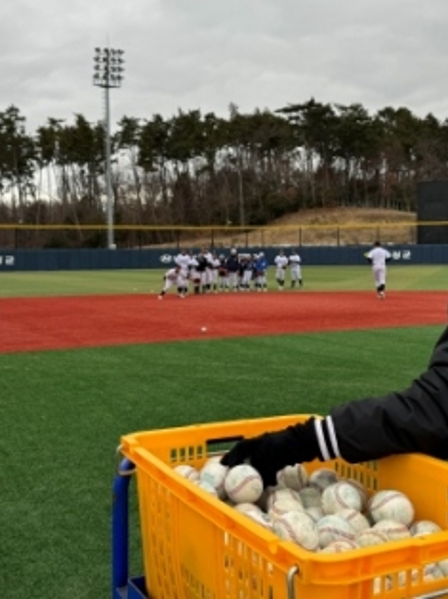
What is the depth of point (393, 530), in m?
2.113
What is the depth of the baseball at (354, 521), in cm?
221.1
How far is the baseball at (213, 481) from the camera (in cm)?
234.2
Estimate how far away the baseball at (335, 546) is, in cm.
200.6
